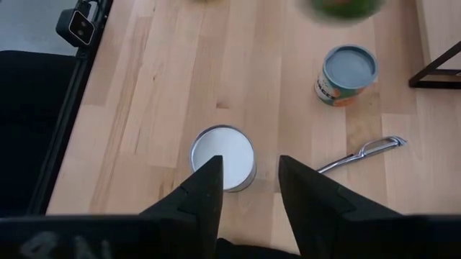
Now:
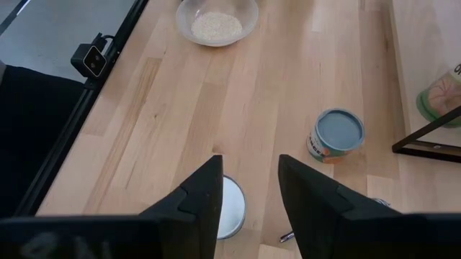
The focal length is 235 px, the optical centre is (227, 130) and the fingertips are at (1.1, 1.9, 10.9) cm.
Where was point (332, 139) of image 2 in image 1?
[342, 79]
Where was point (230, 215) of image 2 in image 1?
[238, 168]
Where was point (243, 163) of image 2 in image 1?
[250, 115]
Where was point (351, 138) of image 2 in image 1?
[363, 75]
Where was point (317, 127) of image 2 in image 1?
[325, 68]
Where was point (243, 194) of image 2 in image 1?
[252, 146]
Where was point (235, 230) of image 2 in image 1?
[248, 182]
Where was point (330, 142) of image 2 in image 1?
[340, 82]
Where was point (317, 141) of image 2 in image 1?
[325, 83]
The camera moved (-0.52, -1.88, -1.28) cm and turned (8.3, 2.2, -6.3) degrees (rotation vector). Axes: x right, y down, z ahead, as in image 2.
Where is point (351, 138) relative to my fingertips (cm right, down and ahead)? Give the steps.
Match in image 1: (363, 75)
Lens distortion: small, but the shift is too small to rely on once the turn is undone
Depth by eye ≈ 31.8 cm
Right of the camera ≈ 17.0 cm
Down from the camera ≈ 1.1 cm
Offset = (right, down, depth) − fingertips = (17.0, 1.1, 31.8) − (1.1, 1.9, 10.9) = (15.9, -0.8, 20.9) cm
Is that point where the fingertips would close? no
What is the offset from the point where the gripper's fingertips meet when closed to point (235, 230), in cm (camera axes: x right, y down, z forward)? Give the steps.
Match in image 1: (248, 182)
Lens distortion: small
Corrected for the turn = (248, 182) rotated by (-8.3, -2.2, 6.3) degrees = (232, 221)
Disparity in y = 221 − 230 = -9 px, too small to triangulate
Depth by eye ≈ 23.4 cm
Right of the camera = (x − centre x) × depth / focal length = (235 − 227) × 23.4 / 235 = 0.8 cm
Down from the camera = (y − centre y) × depth / focal length = (230 − 130) × 23.4 / 235 = 10.0 cm
Offset = (right, down, depth) − fingertips = (0.8, 10.0, 23.4) − (1.1, 1.9, 10.9) = (-0.3, 8.1, 12.5) cm
Is that point where the fingertips would close? no
